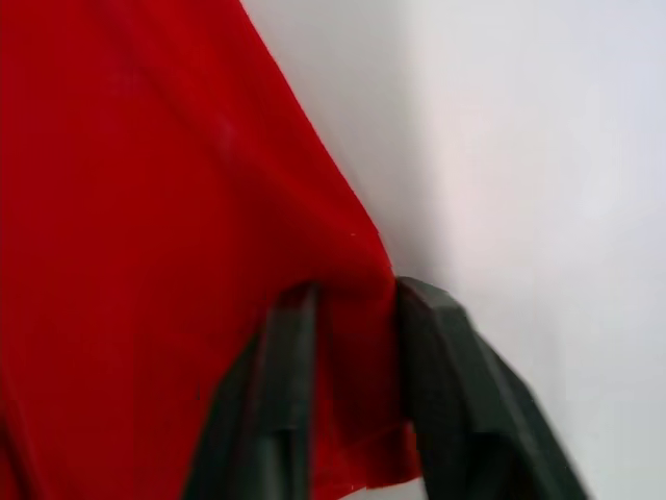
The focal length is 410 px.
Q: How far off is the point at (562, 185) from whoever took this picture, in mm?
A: 89 mm
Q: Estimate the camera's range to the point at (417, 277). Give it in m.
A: 0.091 m
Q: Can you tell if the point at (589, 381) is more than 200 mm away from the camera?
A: No
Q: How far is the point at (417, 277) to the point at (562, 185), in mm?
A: 38 mm
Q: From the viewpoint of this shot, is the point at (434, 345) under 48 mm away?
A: No
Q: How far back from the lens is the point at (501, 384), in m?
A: 0.063 m
